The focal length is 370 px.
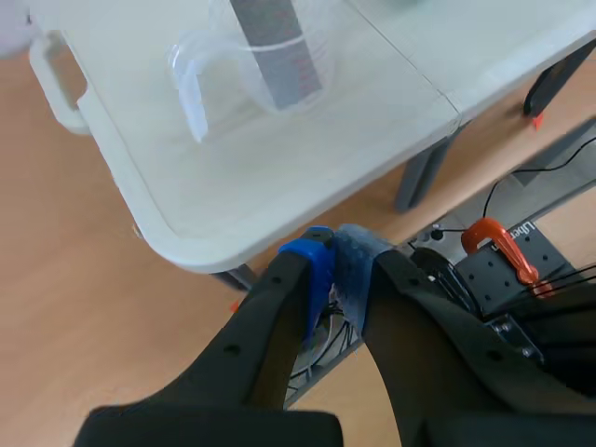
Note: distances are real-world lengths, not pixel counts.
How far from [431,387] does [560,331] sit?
1.144 ft

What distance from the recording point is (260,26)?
283 mm

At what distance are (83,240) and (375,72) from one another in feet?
1.539

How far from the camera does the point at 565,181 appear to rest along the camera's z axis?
48.69 inches

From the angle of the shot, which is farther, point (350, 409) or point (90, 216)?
point (90, 216)

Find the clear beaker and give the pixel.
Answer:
[191, 84]

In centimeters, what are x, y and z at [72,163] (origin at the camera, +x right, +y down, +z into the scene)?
(-36.6, -10.8, 58.1)

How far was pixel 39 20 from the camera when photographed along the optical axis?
0.382m

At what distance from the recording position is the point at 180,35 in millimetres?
361

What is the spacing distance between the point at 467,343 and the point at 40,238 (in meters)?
0.636

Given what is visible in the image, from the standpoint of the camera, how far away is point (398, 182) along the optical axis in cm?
51.7

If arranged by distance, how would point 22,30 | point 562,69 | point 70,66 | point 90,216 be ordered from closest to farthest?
point 70,66, point 562,69, point 90,216, point 22,30

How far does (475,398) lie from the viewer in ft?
0.204

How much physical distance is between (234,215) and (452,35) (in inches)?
9.95

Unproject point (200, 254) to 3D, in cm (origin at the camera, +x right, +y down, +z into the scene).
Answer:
(-7.7, 1.9, 28.3)

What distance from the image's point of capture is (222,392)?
0.060 metres

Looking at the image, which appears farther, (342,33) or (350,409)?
(350,409)

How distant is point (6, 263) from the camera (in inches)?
21.10
